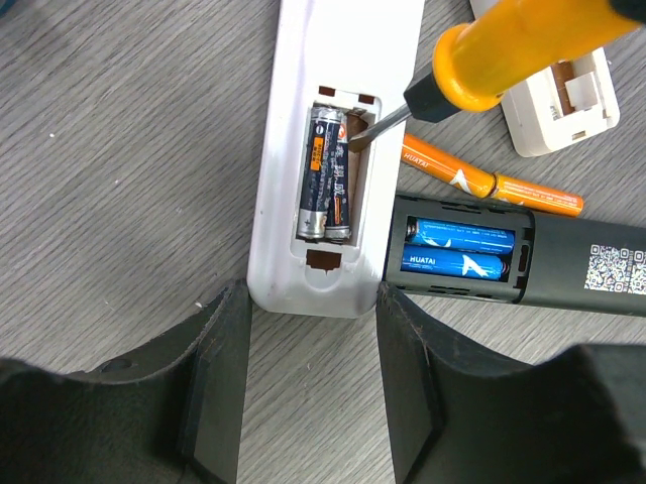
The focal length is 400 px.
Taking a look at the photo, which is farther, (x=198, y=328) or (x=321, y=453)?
(x=321, y=453)

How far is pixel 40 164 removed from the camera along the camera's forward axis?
0.136 m

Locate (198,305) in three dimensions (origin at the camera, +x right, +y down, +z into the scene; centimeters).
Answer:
(-4.7, 2.3, 14.9)

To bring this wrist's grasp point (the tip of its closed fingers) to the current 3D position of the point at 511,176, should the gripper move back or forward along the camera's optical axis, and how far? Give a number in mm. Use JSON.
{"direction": "forward", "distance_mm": 20}

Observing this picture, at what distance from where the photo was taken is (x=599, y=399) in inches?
1.40

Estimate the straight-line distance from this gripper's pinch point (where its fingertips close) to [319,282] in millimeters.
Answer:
13

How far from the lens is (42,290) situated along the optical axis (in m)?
0.139

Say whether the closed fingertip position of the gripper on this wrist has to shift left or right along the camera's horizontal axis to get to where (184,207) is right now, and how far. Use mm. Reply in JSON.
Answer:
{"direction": "left", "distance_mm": 48}

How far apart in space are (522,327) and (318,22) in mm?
150

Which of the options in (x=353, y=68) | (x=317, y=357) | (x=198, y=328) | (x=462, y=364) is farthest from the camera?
(x=317, y=357)

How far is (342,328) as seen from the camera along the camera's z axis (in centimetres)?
16.1

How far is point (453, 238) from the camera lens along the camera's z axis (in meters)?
0.154

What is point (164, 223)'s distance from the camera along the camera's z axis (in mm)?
145

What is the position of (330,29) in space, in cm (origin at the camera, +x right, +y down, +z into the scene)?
(0.2, -7.0, 12.9)

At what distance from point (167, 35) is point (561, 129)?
15.0cm

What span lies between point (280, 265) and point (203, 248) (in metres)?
0.033

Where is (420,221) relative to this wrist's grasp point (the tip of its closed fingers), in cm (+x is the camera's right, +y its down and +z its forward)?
(4.0, -2.7, 0.1)

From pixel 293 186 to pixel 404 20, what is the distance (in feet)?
0.230

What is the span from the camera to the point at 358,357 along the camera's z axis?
163mm

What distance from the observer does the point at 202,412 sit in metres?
0.080

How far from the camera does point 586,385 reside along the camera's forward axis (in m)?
0.037

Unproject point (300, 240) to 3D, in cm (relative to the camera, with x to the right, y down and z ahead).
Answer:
(-0.8, -0.1, 13.6)

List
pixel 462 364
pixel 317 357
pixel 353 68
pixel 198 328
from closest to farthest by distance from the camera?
pixel 462 364 < pixel 198 328 < pixel 353 68 < pixel 317 357

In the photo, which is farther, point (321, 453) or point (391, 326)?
point (321, 453)

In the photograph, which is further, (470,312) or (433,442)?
(470,312)

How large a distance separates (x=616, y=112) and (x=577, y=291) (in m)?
0.073

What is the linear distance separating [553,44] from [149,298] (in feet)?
0.463
